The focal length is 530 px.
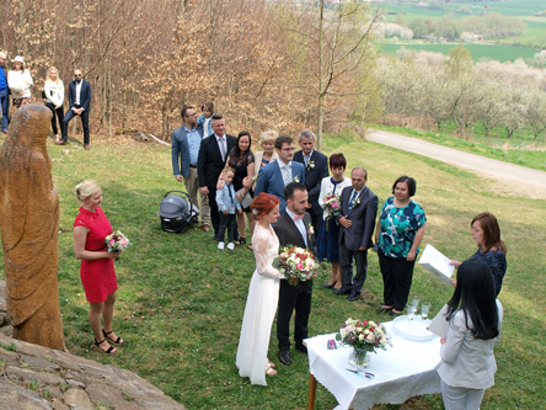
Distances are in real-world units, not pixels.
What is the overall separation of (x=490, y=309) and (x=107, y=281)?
4044mm

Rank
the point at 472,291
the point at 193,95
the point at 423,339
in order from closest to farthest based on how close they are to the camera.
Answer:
the point at 472,291 < the point at 423,339 < the point at 193,95

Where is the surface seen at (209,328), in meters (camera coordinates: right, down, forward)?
(-0.89, 1.73, 7.31)

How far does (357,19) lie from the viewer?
105ft

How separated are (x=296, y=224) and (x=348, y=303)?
2.87 m

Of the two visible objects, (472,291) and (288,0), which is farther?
(288,0)

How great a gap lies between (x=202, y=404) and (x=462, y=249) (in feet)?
32.9

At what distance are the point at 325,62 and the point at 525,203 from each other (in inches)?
424

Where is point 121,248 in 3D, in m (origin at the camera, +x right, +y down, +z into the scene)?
(-1.67, 0.48, 5.74)

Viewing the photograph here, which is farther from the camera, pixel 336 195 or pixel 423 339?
pixel 336 195

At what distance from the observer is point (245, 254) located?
32.5 feet

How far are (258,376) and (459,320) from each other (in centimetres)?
249

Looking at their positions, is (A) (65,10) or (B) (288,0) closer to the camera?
(A) (65,10)

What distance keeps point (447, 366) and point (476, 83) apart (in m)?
56.7

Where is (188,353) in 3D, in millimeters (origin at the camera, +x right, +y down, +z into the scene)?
(-1072, 1894, 6600)

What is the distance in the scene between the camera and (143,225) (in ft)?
34.9

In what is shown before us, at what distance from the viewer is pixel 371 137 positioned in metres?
41.0

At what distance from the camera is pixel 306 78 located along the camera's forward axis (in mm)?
28655

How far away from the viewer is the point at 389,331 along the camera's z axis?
5.84m

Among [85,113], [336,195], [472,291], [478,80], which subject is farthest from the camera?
[478,80]

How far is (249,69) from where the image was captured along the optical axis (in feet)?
78.8

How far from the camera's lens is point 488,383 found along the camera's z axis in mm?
4788

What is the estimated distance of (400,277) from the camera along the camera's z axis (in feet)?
27.4
